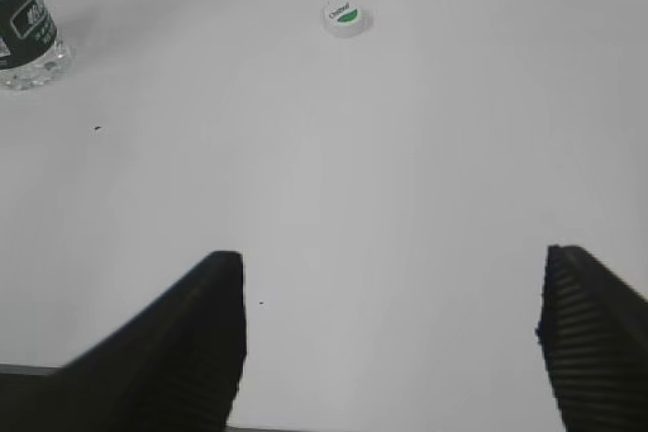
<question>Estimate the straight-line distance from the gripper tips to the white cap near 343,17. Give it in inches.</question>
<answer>15.9</answer>
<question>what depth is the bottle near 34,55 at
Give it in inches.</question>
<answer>16.8</answer>
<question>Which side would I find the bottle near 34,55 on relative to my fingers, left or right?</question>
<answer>left</answer>
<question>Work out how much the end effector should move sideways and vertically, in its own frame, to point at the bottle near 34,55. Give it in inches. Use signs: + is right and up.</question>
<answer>(-9.5, -1.4)</answer>
